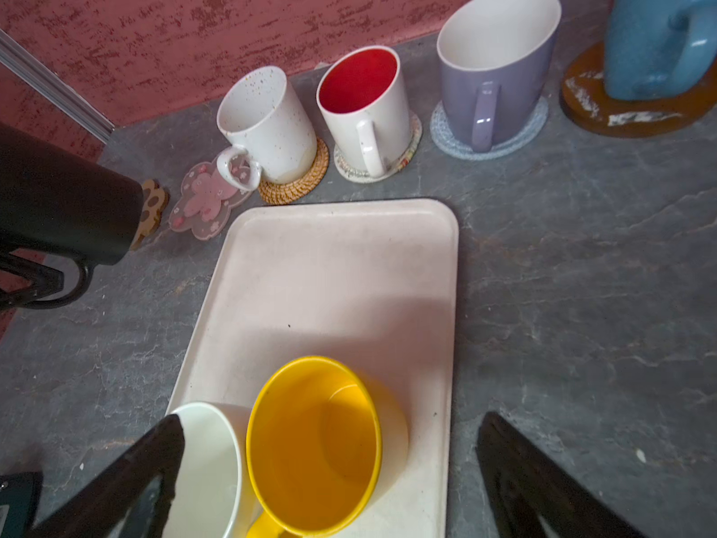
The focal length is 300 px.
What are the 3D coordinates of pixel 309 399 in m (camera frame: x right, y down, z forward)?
(-0.038, 0.092, 0.229)

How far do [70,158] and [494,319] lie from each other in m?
0.360

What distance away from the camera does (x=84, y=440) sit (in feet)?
1.083

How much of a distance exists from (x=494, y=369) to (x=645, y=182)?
185 millimetres

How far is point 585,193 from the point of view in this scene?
275 mm

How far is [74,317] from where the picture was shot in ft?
1.379

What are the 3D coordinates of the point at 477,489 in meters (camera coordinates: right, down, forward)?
(0.079, 0.141, 0.220)

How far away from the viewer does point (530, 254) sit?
26.9cm

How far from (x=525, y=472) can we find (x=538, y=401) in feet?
0.588

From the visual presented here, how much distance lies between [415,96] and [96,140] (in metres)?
0.754

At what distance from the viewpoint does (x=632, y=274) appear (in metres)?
0.244

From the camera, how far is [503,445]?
0.282ft

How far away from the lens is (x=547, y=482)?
2.82 inches

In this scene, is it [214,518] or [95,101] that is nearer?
[214,518]

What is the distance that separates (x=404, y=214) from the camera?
1.029 feet

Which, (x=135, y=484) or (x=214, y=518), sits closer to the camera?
(x=135, y=484)

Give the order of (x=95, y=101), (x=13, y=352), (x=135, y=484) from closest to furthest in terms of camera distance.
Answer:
(x=135, y=484) < (x=13, y=352) < (x=95, y=101)

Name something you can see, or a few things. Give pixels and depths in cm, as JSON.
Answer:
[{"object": "grey-lavender coaster", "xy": [519, 135], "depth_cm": 30.6}, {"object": "whitish woven coaster", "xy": [346, 170], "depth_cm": 35.6}]
